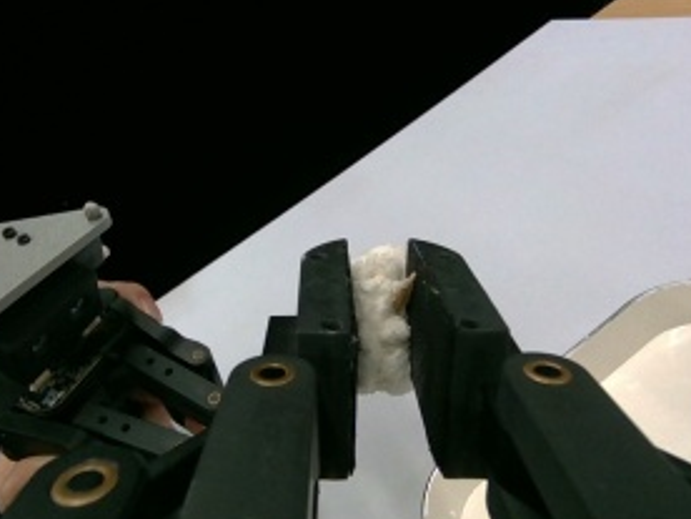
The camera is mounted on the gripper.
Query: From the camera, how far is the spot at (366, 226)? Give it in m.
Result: 0.42 m.
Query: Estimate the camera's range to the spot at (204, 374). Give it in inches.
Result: 8 in.
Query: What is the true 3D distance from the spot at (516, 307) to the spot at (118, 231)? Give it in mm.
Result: 989 mm.
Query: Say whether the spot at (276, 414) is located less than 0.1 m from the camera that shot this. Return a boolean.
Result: True
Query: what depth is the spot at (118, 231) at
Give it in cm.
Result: 110 cm.
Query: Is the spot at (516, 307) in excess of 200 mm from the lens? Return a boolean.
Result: True
